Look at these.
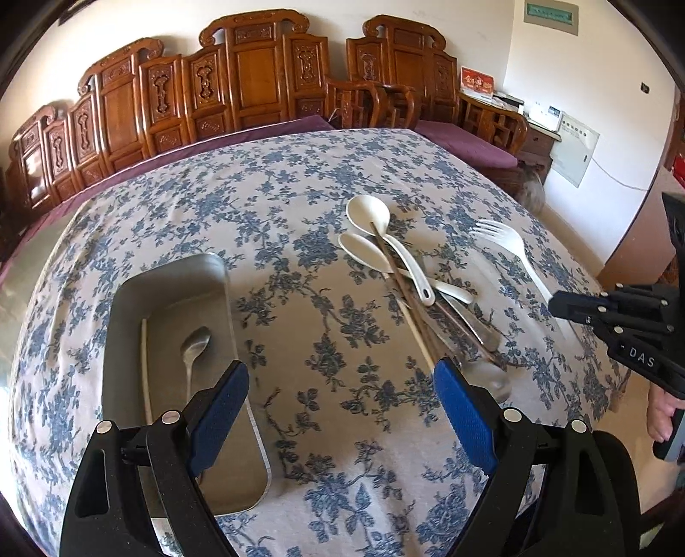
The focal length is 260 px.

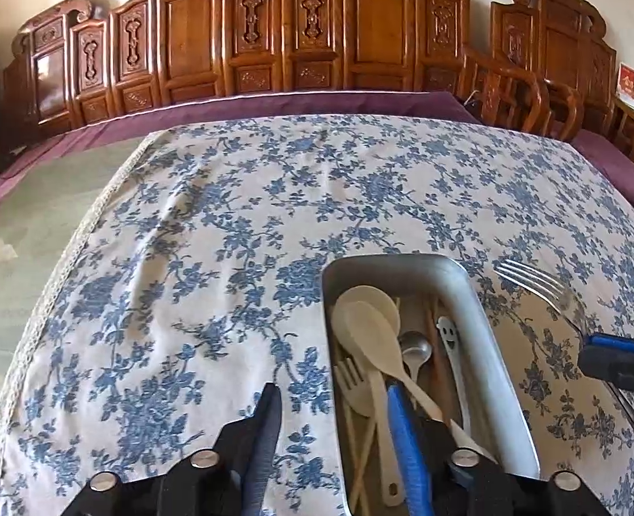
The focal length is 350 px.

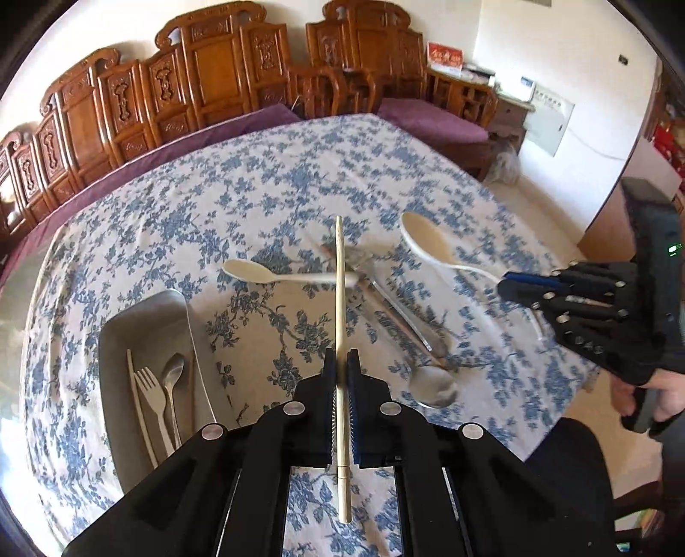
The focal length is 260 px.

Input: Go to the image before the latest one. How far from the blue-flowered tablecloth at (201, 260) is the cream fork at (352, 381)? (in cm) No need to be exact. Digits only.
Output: 21
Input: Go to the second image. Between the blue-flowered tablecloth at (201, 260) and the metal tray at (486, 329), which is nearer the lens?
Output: metal tray
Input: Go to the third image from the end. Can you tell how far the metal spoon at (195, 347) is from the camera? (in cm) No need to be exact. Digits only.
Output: 21
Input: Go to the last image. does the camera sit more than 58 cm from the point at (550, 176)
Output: yes
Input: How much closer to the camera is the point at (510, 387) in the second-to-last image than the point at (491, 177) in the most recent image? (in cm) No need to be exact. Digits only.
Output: 122
